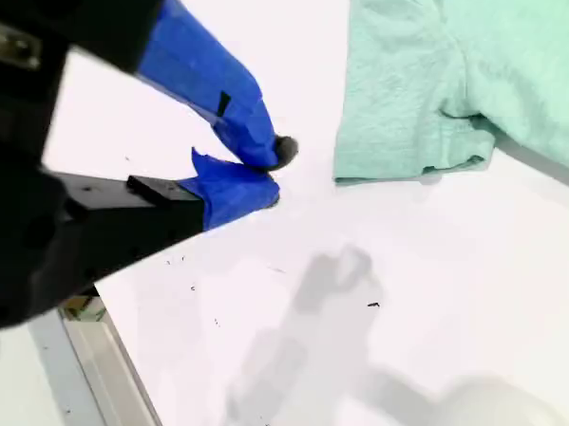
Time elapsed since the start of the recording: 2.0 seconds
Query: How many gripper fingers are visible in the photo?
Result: There are two gripper fingers visible.
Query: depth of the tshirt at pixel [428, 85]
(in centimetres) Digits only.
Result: 15.1
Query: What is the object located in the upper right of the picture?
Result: A light green T-shirt
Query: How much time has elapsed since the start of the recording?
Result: The elapsed time is 2.0 seconds.
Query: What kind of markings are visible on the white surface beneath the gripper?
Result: Small dark specks
